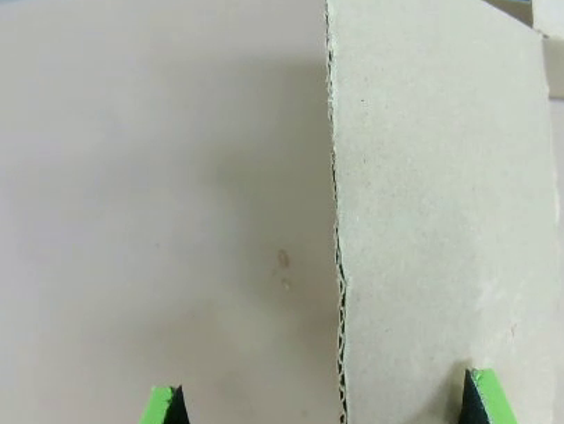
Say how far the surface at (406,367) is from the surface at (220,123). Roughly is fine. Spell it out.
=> Nineteen centimetres.
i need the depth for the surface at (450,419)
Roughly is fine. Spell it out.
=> Fourteen centimetres.
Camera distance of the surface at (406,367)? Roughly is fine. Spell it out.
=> Thirteen centimetres.
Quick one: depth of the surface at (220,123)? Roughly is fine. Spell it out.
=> Twenty-nine centimetres.
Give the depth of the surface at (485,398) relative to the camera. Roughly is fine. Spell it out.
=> Twelve centimetres.
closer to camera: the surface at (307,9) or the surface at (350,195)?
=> The surface at (350,195).
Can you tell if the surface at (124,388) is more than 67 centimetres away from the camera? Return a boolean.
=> False
